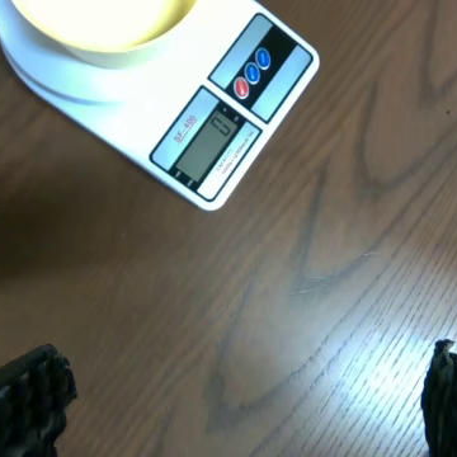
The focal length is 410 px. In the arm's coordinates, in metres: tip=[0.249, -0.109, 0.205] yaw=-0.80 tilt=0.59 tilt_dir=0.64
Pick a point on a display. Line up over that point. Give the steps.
Display: at (216, 133)
Going straight down, the gripper lands at: (224, 312)
Gap right in the picture ≈ -0.008 m
Gap up in the picture ≈ 0.129 m
Picture right, in the arm's axes = (cos(yaw), sin(yaw)) = (cos(-0.80), sin(-0.80)) = (0.697, -0.717)
Picture up, in the arm's axes = (-sin(yaw), cos(yaw)) = (0.717, 0.697)
Move = gap right * picture right + gap up * picture up = -0.008 * (0.697, -0.717) + 0.129 * (0.717, 0.697) = (0.087, 0.096) m
Target = tip + move = (0.249, -0.109) + (0.087, 0.096) = (0.336, -0.013) m
Length of the move = sqrt(0.087^2 + 0.096^2) = 0.130 m
Lined up to begin with (within 0.02 m)? 0.130 >= 0.02, so no
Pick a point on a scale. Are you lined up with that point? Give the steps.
Scale: at (188, 105)
Going straight down, the gripper lands at: (224, 312)
Gap right in the picture ≈ -0.029 m
Gap up in the picture ≈ 0.147 m
Picture right, in the arm's axes = (cos(yaw), sin(yaw)) = (cos(-0.80), sin(-0.80)) = (0.697, -0.717)
Picture up, in the arm's axes = (-sin(yaw), cos(yaw)) = (0.717, 0.697)
Move = gap right * picture right + gap up * picture up = -0.029 * (0.697, -0.717) + 0.147 * (0.717, 0.697) = (0.085, 0.123) m
Target = tip + move = (0.249, -0.109) + (0.085, 0.123) = (0.334, 0.014) m
Length of the move = sqrt(0.085^2 + 0.123^2) = 0.150 m
Lined up (within 0.02 m)? 0.150 >= 0.02, so no
